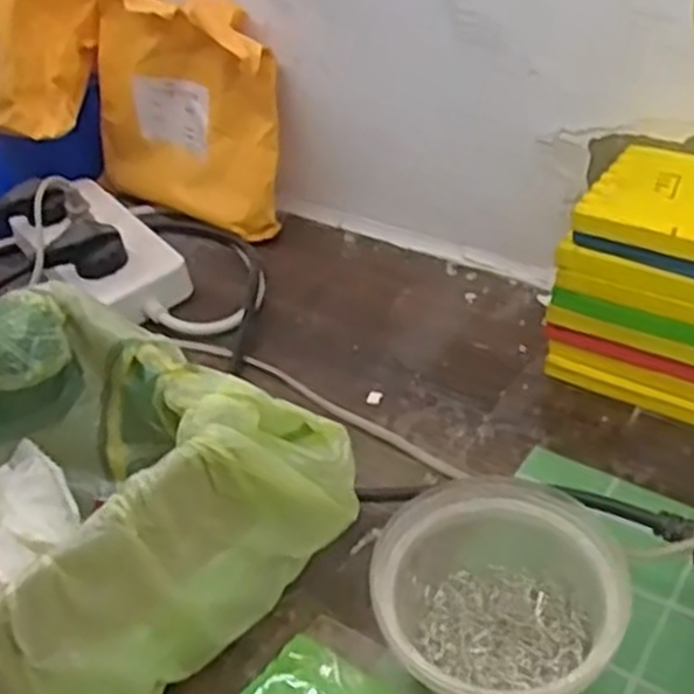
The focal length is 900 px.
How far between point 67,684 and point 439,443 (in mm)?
226

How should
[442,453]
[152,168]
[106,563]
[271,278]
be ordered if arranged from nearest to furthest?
1. [106,563]
2. [442,453]
3. [271,278]
4. [152,168]

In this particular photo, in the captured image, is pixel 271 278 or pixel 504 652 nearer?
pixel 504 652

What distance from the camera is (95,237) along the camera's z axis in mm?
576

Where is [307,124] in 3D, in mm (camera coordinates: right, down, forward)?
(-28, -157, 630)

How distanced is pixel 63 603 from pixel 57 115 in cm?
40.9

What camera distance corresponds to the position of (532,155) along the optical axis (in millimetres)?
540

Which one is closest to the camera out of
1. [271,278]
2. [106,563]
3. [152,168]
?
[106,563]

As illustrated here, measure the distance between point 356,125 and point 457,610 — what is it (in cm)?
34.2

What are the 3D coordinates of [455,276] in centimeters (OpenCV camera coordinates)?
(7.2, -4.7, 59.9)

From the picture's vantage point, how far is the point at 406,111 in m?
0.580

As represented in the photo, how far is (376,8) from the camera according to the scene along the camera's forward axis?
21.34 inches

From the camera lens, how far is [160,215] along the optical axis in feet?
2.259

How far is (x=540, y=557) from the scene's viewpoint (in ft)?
1.321

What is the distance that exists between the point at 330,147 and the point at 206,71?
100mm

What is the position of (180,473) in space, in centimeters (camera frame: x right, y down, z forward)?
(-6.4, 4.9, 35.1)

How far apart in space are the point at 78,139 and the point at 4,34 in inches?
3.58

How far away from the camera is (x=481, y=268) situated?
0.604m

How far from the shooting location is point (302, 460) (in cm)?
38.8

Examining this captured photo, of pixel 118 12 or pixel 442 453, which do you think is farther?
pixel 118 12

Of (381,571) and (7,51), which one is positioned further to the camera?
(7,51)

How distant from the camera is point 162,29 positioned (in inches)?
23.68

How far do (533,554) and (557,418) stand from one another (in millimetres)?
107
